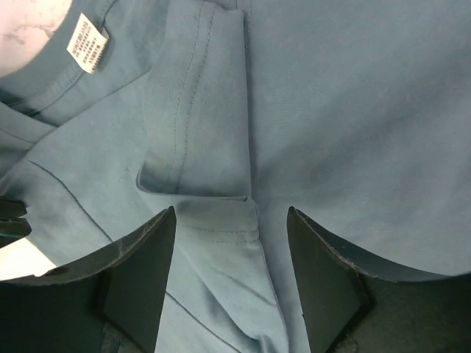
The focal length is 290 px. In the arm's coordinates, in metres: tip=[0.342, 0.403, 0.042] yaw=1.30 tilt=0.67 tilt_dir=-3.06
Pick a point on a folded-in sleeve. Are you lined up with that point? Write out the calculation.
Folded-in sleeve: at (213, 177)
Where the gripper would land if lowered vertically: (238, 206)
Error right in the picture ~ -0.016 m
Error up in the picture ~ 0.016 m
Picture right, in the arm's axes = (cos(yaw), sin(yaw)) = (cos(1.30), sin(1.30)) = (0.267, 0.964)
Picture up, in the arm's axes = (-sin(yaw), cos(yaw)) = (-0.964, 0.267)
Move = error right * picture right + error up * picture up = -0.016 * (0.267, 0.964) + 0.016 * (-0.964, 0.267) = (-0.020, -0.011) m
Target = tip + move = (0.342, 0.403) + (-0.020, -0.011) = (0.322, 0.392) m
Distance to move = sqrt((-0.020)**2 + (-0.011)**2) = 0.023 m
Lined up (within 0.02 m)? 0.023 >= 0.02, so no
